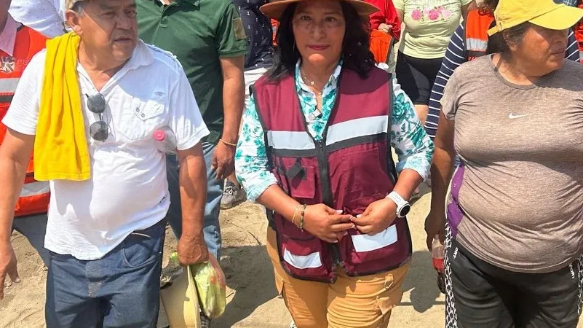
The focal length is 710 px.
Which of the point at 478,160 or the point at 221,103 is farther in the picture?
the point at 221,103

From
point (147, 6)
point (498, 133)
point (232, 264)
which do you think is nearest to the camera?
point (498, 133)

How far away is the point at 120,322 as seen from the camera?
9.16ft

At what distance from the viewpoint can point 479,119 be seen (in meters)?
2.62

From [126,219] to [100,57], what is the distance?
62 cm

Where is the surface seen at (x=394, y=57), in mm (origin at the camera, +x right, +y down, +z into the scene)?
(1334, -1386, 9246)

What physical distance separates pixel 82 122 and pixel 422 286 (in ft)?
8.76

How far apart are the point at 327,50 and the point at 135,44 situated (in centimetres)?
72

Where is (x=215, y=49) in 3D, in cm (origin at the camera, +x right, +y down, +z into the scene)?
(-42, -63, 391)

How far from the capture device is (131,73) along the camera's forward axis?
268 centimetres

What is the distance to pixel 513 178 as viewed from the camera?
8.49ft

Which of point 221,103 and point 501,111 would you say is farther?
point 221,103

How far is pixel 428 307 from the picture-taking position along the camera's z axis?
14.0 feet

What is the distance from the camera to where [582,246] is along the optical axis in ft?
8.85

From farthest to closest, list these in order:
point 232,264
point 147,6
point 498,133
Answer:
point 232,264 → point 147,6 → point 498,133

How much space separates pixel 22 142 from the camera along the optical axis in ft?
8.80

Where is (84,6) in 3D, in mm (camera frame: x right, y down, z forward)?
(-743, -562, 2556)

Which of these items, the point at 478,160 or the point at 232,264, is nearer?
the point at 478,160

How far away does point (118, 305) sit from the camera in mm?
2774

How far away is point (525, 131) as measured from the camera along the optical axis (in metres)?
2.52

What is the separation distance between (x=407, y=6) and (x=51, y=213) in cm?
359

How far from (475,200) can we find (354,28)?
2.65 feet

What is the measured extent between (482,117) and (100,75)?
4.69ft
